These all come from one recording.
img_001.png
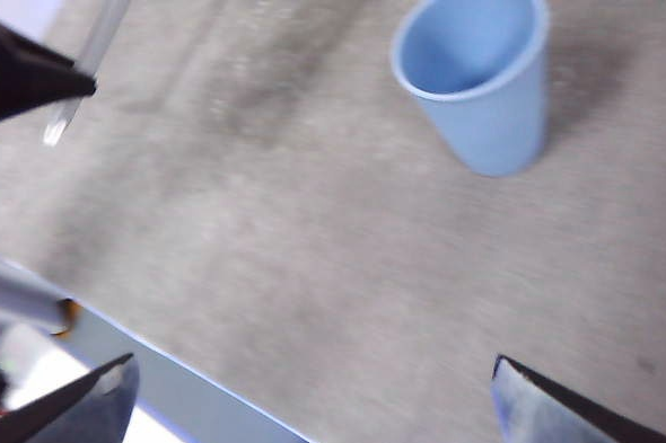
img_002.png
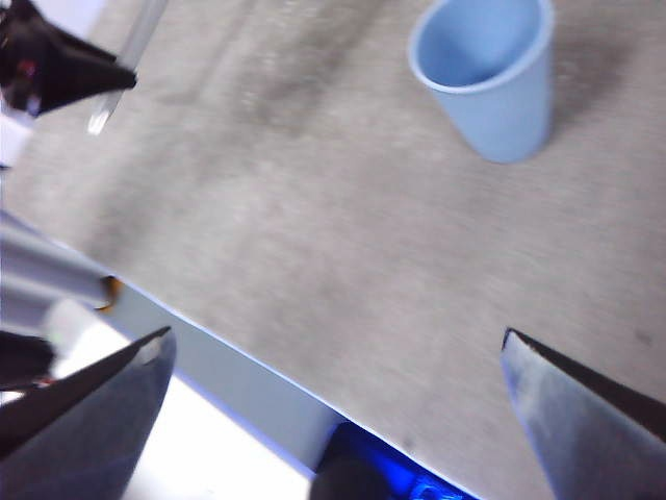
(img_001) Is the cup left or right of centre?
right
